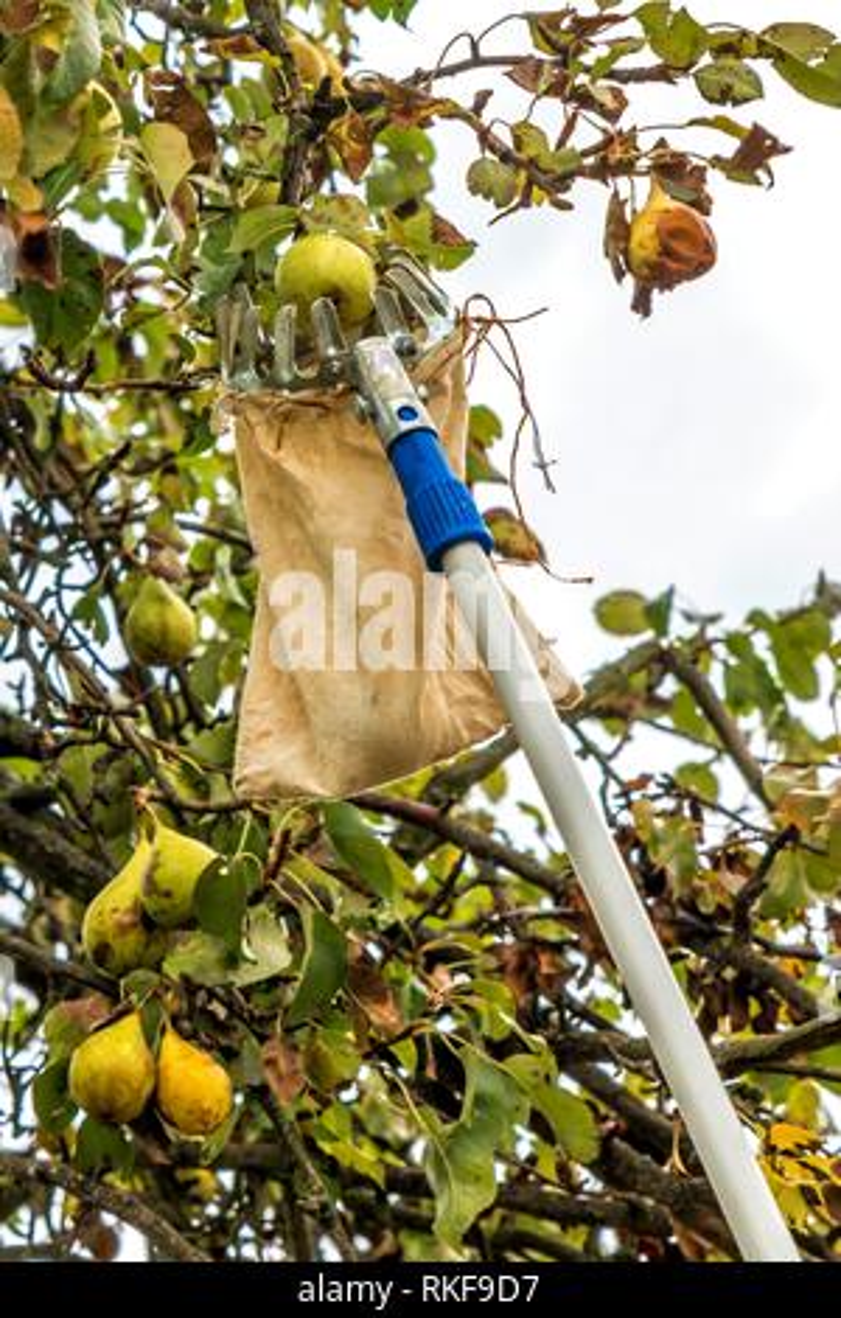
Estimate how far the metal picker claw seen at (326,337) lies from the fruit picker tool seen at (514,682) in the physical scene. Measure in metres.
Answer:
0.3 m
Which one is more distant from the lens: the yellow pear seen at (121,921) or the canvas collection bag seen at (346,556)?
Answer:
the yellow pear
The yellow pear seen at (121,921) and the metal picker claw: which is the larger item?
Answer:
the metal picker claw
Would you say the blue rubber grip is wider than 0.014 m? Answer yes or no.
Answer:
yes
For a 0.13 m opening, is the canvas collection bag seen at (346,556) narrow enough? Answer yes or no.
Answer:
no
Before I pick it up, is the white telescopic pole wider than 0.056 m? Answer yes or no.
Answer:
no
